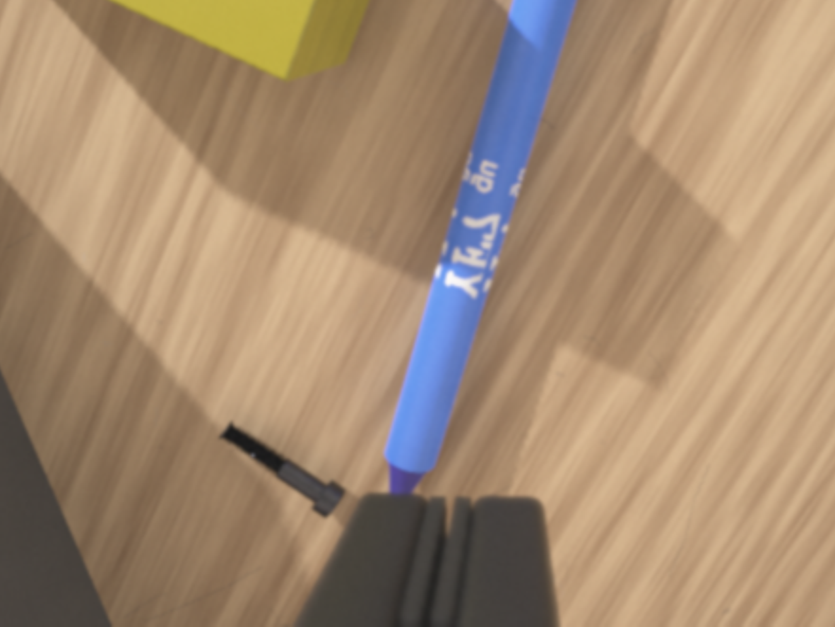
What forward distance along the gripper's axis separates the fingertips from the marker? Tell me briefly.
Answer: Approx. 0.088m.
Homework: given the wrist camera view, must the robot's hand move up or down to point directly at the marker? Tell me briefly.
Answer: Shift up.
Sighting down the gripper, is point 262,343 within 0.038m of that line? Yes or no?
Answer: No
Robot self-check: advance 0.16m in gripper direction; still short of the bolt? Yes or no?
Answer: No
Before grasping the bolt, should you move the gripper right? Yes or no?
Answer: No
